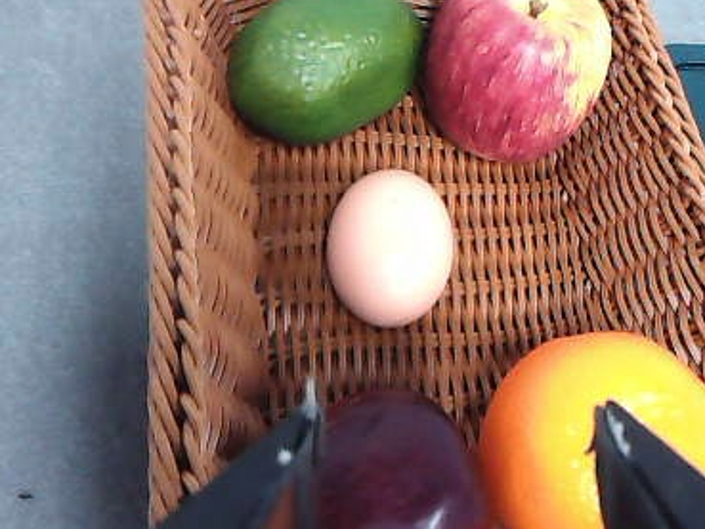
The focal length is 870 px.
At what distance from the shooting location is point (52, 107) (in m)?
0.351

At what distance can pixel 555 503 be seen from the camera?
241 mm

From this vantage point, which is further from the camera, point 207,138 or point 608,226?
point 608,226

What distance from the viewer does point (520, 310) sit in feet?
1.074

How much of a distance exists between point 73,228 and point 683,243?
0.723 feet

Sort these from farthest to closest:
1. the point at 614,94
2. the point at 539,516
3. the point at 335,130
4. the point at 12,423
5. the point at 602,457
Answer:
the point at 614,94 > the point at 335,130 > the point at 12,423 > the point at 539,516 > the point at 602,457

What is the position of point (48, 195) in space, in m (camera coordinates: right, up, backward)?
(-0.109, 0.025, -0.333)

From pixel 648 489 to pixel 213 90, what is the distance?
250 millimetres

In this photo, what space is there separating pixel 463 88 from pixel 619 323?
108 mm

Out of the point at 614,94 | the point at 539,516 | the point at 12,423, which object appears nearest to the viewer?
the point at 539,516

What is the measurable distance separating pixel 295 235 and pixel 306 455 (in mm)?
216

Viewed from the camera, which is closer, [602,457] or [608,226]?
[602,457]

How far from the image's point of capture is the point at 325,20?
0.307 m

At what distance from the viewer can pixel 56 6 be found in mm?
375

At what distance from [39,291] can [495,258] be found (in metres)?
0.163

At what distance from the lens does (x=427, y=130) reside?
1.185 feet

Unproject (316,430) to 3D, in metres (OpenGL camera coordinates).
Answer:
(-0.005, -0.023, -0.121)

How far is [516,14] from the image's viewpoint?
0.305 m

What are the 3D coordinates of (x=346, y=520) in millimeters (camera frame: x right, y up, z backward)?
(-1, -64, -224)

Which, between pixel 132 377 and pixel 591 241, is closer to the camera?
pixel 132 377

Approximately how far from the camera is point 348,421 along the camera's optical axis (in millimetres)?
239

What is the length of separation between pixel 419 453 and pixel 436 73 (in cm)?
15.6

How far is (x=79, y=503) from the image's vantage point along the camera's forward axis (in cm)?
28.4
